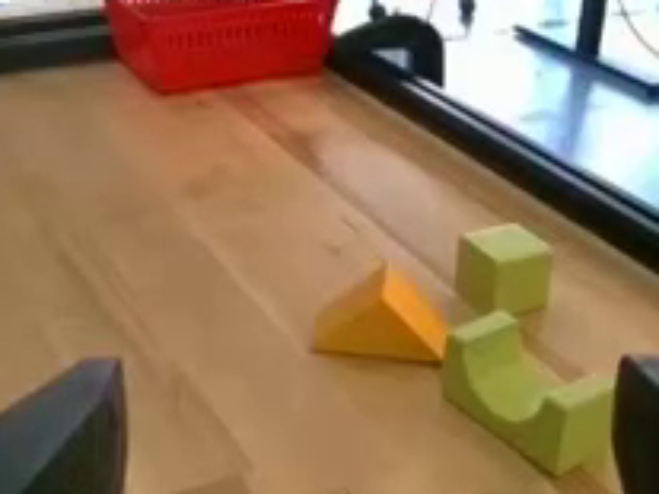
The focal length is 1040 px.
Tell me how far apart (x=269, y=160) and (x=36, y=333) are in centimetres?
21.3

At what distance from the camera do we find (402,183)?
59.0 centimetres

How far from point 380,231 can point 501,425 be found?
0.566 feet

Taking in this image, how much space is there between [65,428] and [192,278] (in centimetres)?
40.2

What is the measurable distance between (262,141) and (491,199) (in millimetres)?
152

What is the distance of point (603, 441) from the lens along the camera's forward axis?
0.377 meters

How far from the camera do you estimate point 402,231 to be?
53.7 centimetres

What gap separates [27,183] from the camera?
1.873 feet

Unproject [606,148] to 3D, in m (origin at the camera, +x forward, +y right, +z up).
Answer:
(2.962, 0.785, 0.283)

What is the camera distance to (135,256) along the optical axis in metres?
0.502

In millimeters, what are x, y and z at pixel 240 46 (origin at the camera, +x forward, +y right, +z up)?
(718, -63, 141)

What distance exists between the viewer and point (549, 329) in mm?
457

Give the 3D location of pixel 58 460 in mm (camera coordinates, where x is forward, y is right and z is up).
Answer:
(82, -22, -17)

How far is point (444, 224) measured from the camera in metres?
0.547

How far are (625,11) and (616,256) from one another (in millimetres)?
3963

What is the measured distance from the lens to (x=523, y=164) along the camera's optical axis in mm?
590

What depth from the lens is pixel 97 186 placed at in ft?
1.871
